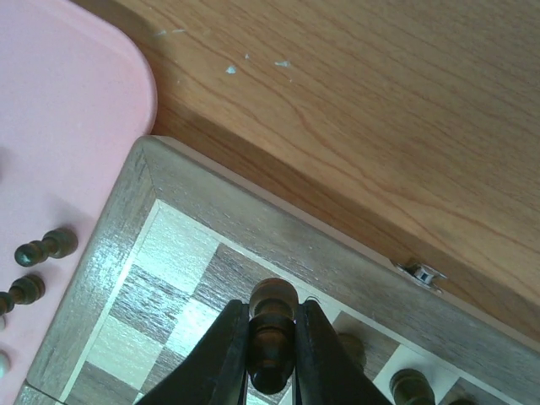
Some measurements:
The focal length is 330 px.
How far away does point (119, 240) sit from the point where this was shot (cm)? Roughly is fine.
15 cm.
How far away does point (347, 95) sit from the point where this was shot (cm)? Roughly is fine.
15 cm.
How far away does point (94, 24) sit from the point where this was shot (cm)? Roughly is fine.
15 cm.
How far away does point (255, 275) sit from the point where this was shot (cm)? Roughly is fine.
15 cm.
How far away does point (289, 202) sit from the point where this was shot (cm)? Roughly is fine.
16 cm.
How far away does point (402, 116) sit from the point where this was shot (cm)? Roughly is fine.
15 cm.
